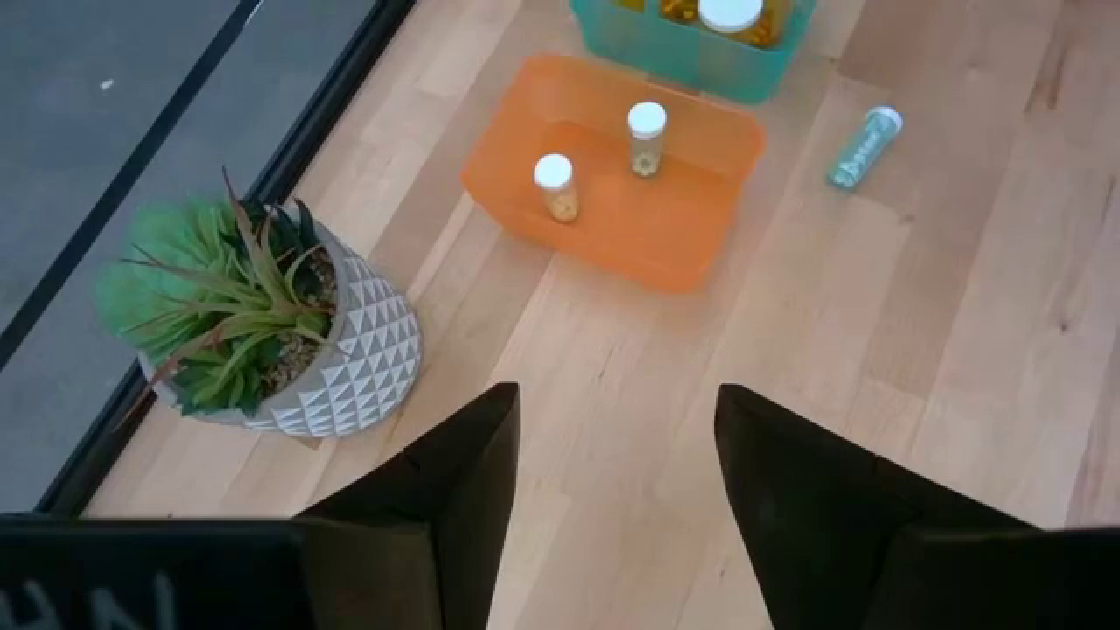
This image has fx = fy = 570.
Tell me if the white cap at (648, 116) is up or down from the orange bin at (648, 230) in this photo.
up

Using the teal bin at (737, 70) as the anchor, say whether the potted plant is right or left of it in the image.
left

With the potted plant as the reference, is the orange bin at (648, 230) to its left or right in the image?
right

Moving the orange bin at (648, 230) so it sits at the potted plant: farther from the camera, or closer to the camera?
closer

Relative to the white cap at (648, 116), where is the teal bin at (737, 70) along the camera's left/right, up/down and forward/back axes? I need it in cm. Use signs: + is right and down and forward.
[+7.4, -4.8, +3.4]

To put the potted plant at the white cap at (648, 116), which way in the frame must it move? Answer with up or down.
up

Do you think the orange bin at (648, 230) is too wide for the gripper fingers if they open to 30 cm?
No.

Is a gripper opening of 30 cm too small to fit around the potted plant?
No.

